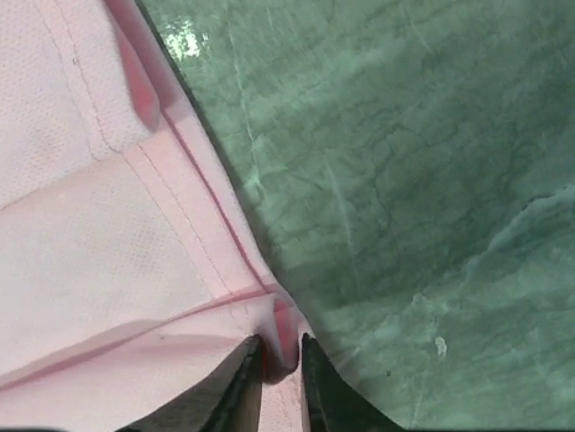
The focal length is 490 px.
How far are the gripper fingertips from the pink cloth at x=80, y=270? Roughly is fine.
Around 7 cm to the pink cloth at x=80, y=270.

